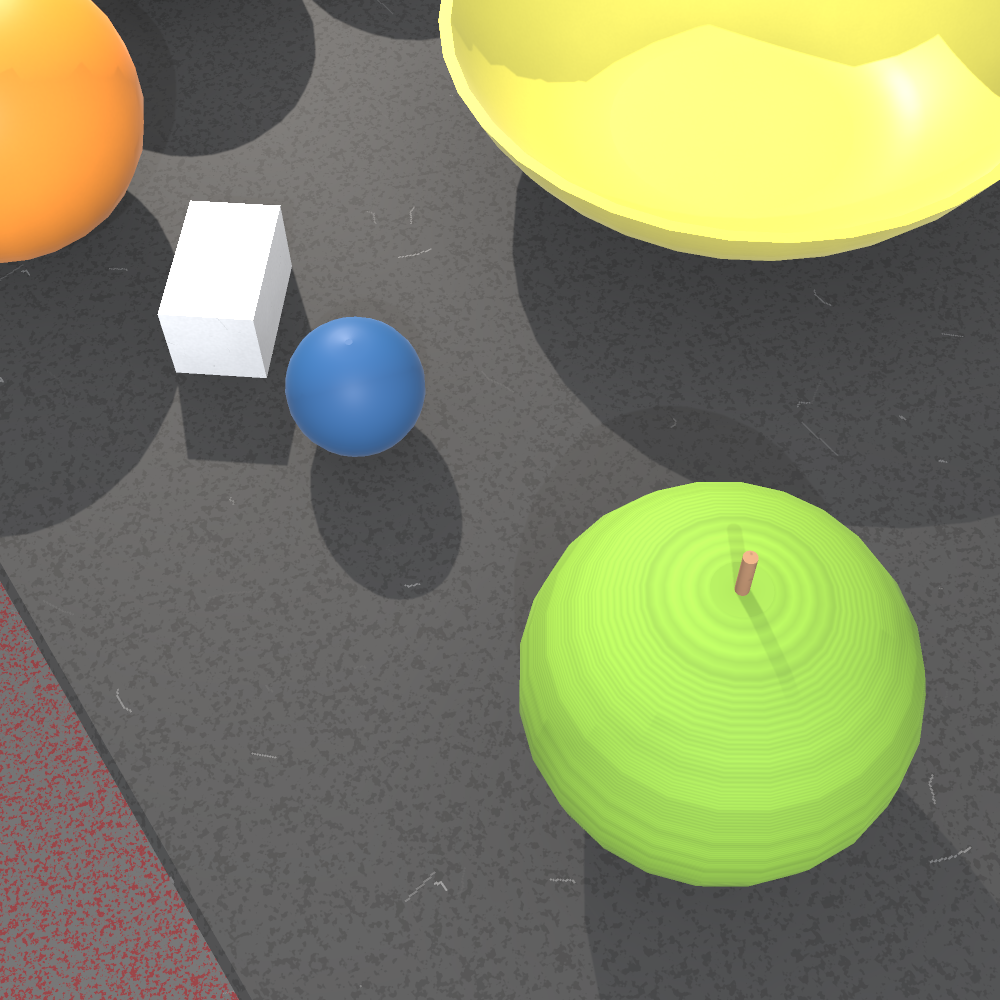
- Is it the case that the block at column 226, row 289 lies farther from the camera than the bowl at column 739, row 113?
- No.
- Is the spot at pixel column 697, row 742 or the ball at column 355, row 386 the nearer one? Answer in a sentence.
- Between the spot at pixel column 697, row 742 and the ball at column 355, row 386, the one closer to the camera is the spot at pixel column 697, row 742.
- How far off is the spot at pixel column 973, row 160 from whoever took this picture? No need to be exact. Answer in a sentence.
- The camera sees the spot at pixel column 973, row 160 at a depth of 35 cm.
